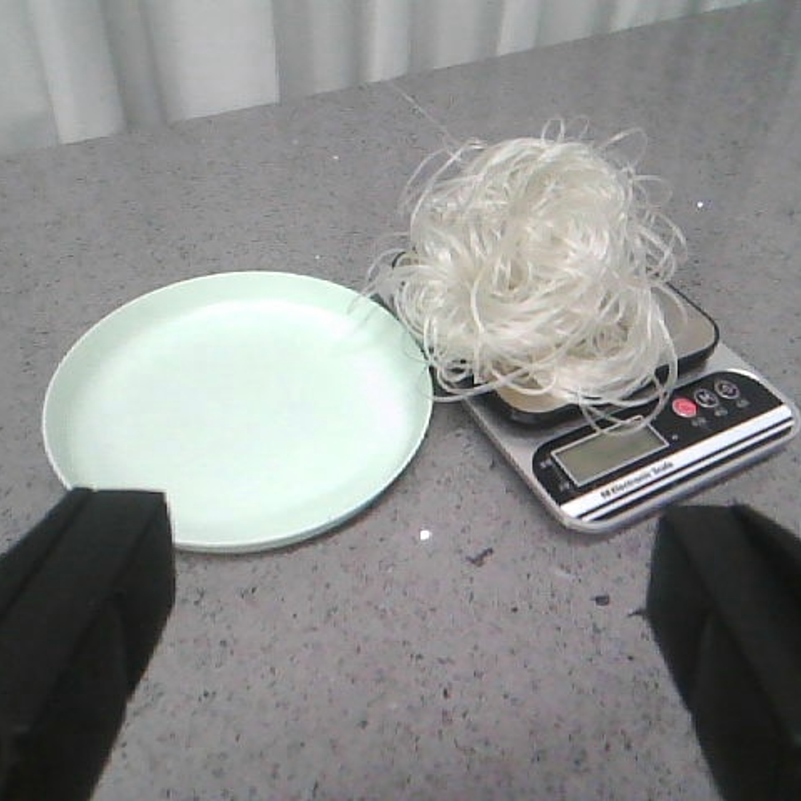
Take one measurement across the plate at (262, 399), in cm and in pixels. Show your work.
Real span ≈ 18.0 cm
Opposite edges: (44, 412), (429, 412)
Span in the image = 429 − 44 = 385 px
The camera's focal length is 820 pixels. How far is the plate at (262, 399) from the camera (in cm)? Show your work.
Depth = focal length × real span ÷ span in the image = 820 × 18.0 ÷ 385 = 38.3 cm
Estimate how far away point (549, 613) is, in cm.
34.3
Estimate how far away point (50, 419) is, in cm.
38.1
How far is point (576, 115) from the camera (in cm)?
67.8
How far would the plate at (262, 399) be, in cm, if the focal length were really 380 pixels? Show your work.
Depth = focal length × real span ÷ span in the image = 380 × 18.0 ÷ 385 = 17.8 cm
